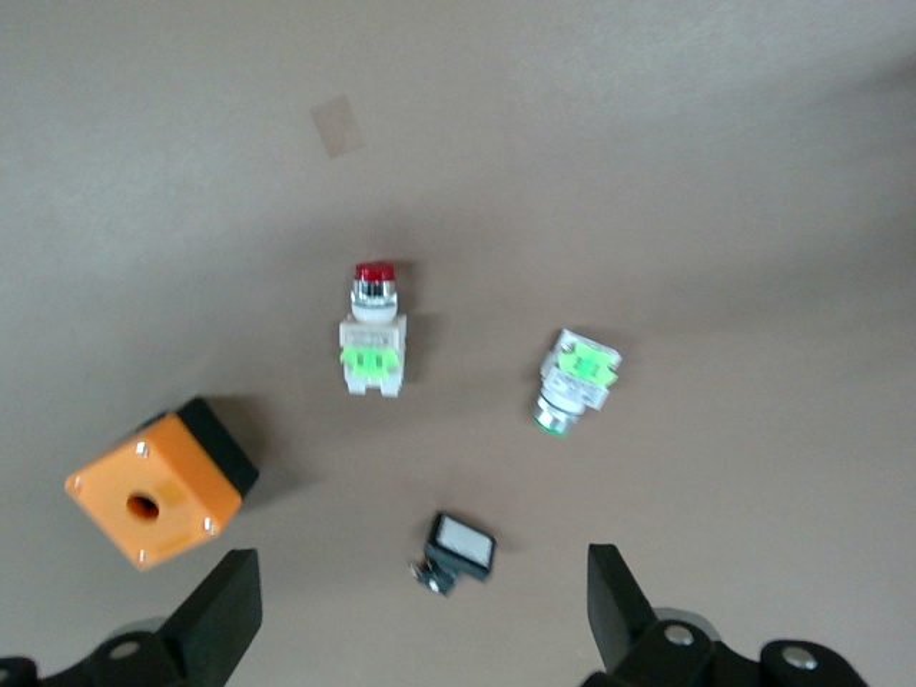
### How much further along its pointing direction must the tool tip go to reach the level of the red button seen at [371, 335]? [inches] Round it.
7 in.

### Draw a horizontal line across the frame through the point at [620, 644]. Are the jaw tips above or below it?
Above.

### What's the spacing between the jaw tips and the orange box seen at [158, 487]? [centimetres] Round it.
25 cm.

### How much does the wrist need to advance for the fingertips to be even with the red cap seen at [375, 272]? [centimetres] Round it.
17 cm.

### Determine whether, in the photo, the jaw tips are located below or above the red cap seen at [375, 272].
Below.

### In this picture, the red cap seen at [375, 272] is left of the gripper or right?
Left.

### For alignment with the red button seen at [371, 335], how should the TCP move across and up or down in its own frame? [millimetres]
45 mm left, then 55 mm up.

